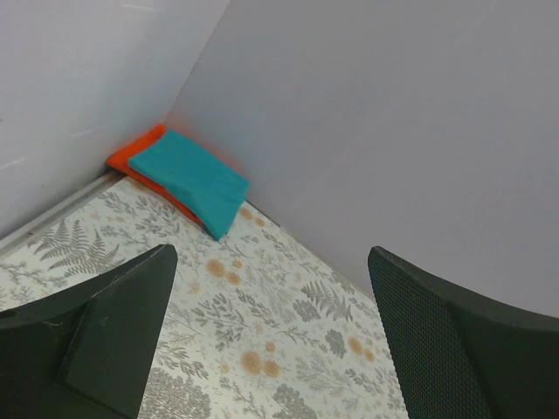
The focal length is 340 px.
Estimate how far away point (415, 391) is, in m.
0.100
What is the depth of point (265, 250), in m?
0.775
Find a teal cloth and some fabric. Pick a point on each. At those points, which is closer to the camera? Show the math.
Teal cloth: at (193, 175), depth ≈ 72.5 cm
Fabric: at (119, 159), depth ≈ 65.1 cm
Comparison: 65.1 < 72.5
Closer: fabric
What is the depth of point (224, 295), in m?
0.621
